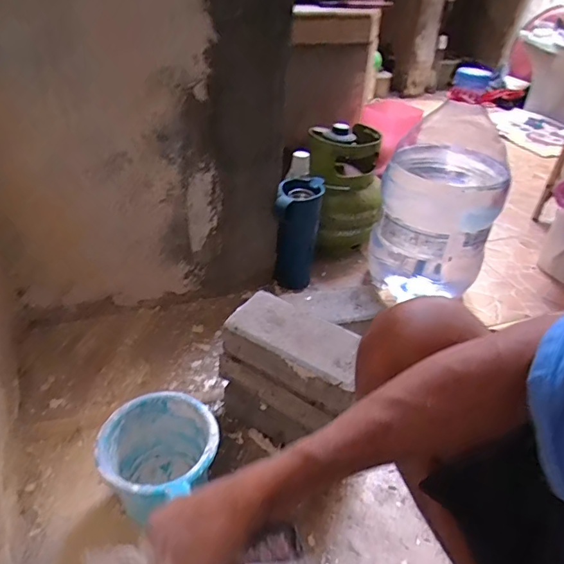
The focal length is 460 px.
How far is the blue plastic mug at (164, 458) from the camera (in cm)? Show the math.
Edges: (104, 481), (210, 410)
True size: about 16.9 cm
Size in pixels = sqrt((210 - 104)^2 + (481 - 410)^2) = 128 px
Depth = focal length * true size / size in pixels = 460 * 16.9 / 128 = 60.7 cm
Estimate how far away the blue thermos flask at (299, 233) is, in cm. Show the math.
Edges: (306, 176), (286, 289)
True size: about 25.7 cm
Size in pixels = sqrt((306 - 286)^2 + (289 - 176)^2) = 115 px
Depth = focal length * true size / size in pixels = 460 * 25.7 / 115 = 102.8 cm
